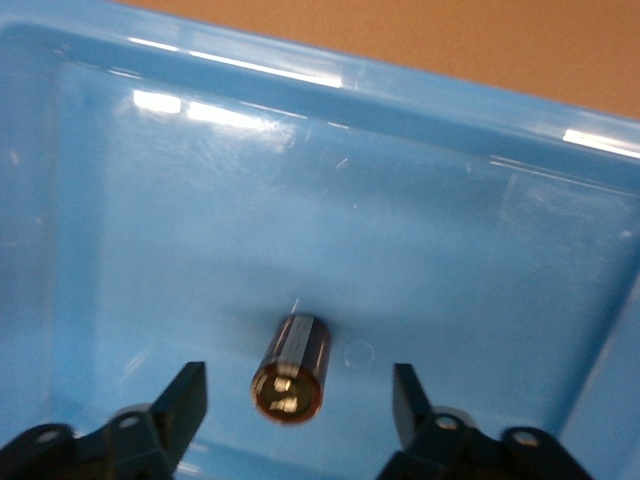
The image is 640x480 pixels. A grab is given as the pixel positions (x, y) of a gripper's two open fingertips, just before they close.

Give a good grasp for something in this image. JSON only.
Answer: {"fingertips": [[244, 341], [350, 371]]}

